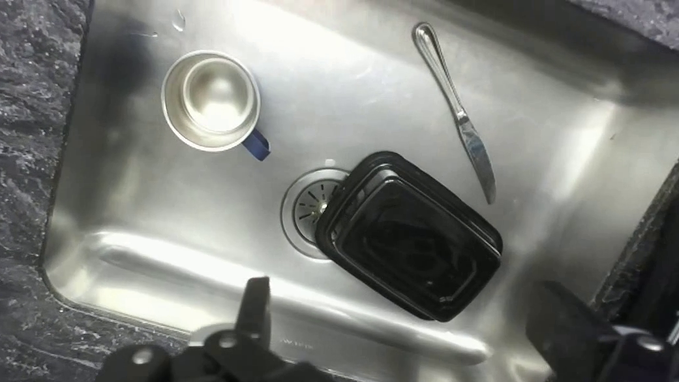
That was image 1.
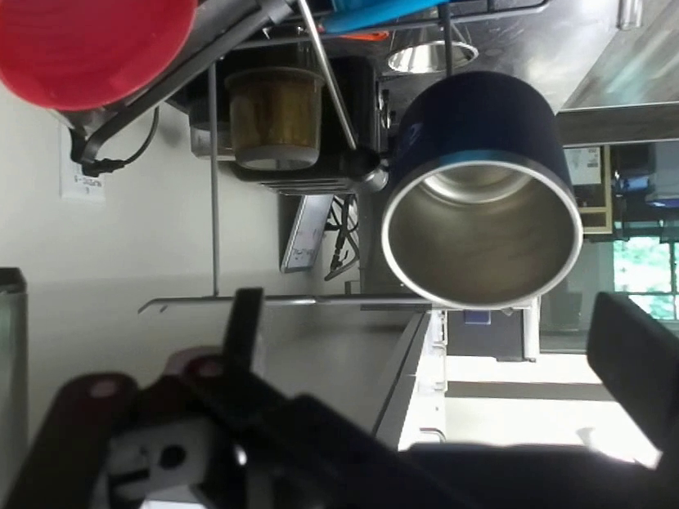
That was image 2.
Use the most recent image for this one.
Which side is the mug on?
Right.

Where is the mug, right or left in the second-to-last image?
Left.

